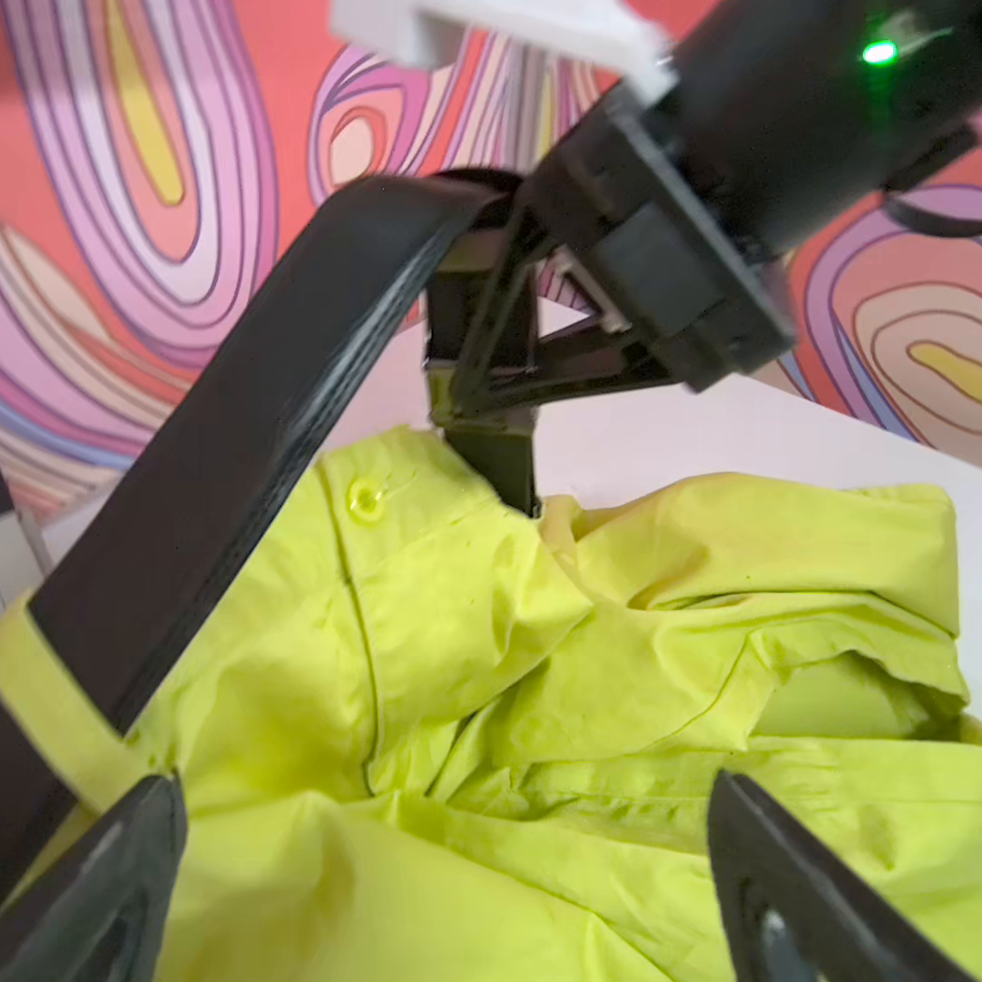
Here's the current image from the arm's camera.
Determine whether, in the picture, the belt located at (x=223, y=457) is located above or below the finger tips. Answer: Above
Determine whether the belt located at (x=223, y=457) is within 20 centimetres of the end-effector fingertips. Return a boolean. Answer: True
